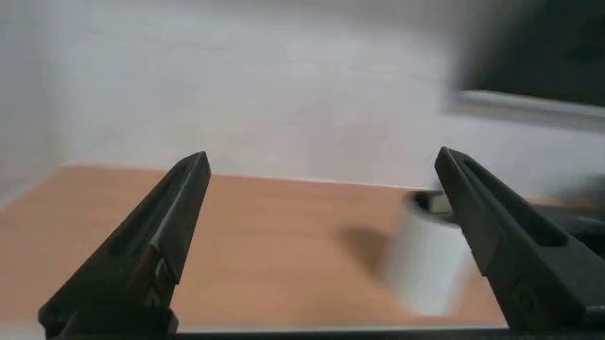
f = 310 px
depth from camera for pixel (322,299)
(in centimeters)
approx. 57.6 cm
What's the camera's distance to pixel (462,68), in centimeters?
approx. 101.6 cm
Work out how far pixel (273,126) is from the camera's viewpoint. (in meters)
approx. 1.003 m
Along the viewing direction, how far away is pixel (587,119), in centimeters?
approx. 118.5 cm
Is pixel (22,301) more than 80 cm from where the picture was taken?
no
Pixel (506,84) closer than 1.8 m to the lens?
yes
